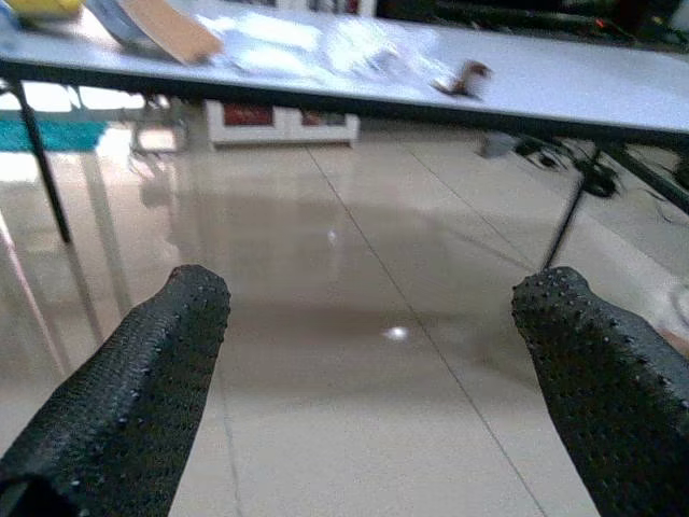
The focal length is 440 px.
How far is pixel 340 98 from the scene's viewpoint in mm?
470

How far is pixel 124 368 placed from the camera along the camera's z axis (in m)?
0.06

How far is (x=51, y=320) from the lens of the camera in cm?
100.9

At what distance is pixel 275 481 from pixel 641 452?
839 millimetres

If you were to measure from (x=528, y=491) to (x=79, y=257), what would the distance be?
120.8 cm

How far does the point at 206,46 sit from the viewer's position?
1.713ft

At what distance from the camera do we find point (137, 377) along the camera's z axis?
0.206 ft

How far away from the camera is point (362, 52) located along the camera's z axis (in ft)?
1.74

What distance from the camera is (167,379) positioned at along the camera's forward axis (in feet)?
0.23

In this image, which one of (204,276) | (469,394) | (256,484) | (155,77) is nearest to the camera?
(204,276)

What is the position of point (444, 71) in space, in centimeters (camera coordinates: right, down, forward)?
(13.0, -23.0, 56.5)

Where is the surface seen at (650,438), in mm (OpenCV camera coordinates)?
(43, 26, 61)

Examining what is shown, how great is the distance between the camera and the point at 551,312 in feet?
0.30

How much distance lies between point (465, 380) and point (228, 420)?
53.0 centimetres

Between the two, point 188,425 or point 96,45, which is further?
point 96,45

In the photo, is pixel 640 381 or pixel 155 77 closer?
pixel 640 381

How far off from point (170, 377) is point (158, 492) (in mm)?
17

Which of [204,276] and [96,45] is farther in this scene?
[96,45]

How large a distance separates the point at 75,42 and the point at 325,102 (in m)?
0.29

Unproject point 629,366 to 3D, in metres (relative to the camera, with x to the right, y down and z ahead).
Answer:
(0.045, 0.018, 0.068)

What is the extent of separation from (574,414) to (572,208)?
133.7 centimetres

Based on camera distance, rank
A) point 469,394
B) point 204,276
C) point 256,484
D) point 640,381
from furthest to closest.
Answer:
1. point 469,394
2. point 256,484
3. point 204,276
4. point 640,381

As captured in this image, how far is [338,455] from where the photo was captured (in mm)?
840
